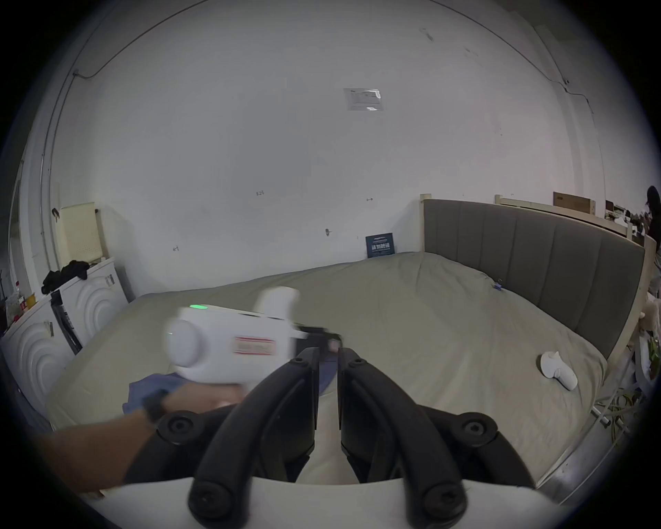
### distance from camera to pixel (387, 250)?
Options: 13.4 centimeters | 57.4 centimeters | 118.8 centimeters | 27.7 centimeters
118.8 centimeters

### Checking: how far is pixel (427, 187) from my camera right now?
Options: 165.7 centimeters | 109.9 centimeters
109.9 centimeters

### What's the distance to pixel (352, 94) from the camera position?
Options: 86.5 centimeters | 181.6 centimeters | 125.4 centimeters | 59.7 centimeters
86.5 centimeters

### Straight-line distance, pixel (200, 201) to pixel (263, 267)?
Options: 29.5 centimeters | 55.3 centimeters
55.3 centimeters

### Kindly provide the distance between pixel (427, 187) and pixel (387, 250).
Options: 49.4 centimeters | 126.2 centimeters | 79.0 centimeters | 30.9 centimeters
49.4 centimeters

